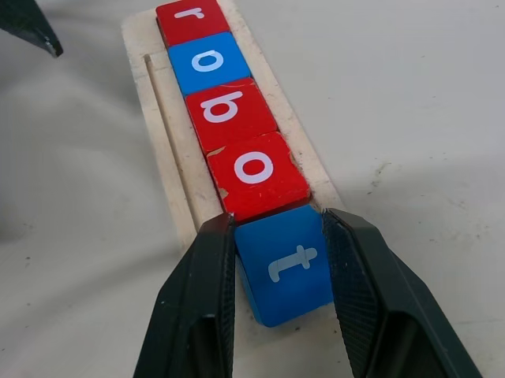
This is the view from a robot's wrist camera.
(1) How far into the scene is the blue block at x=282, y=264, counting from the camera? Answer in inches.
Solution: 3.7 inches
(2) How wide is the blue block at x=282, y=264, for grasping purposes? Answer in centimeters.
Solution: 2.7 centimeters
